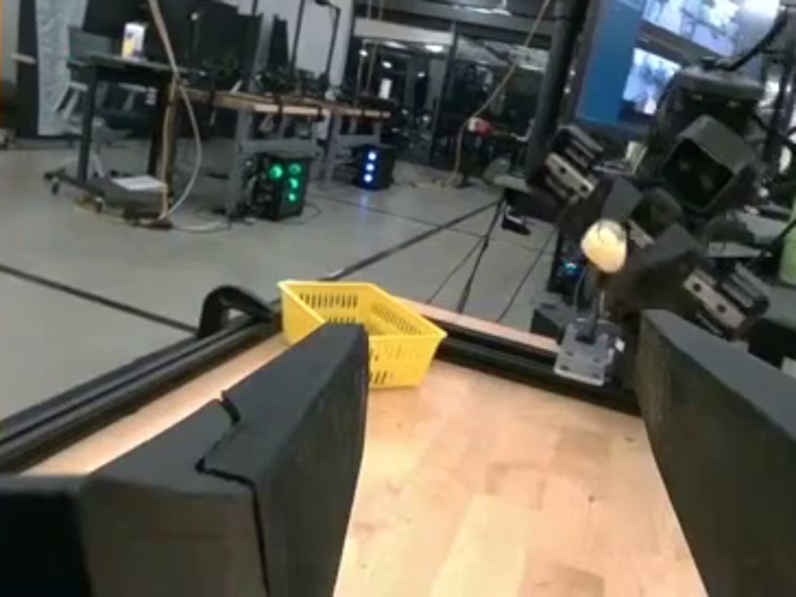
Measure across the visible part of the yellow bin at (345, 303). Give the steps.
True size ≈ 16.8 cm
Opposite edges: (279, 285), (429, 366)
Size in the image = √((429 − 279)² + (366 − 285)²) = 170 px
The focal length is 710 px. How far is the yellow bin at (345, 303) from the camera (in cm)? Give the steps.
Depth = focal length × true size / size in the image = 710 × 16.8 / 170 = 70.2 cm
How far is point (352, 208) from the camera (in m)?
5.35
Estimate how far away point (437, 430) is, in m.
0.59
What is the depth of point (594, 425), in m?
0.65
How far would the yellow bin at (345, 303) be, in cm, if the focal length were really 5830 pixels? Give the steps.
Depth = focal length × true size / size in the image = 5830 × 16.8 / 170 = 576.1 cm
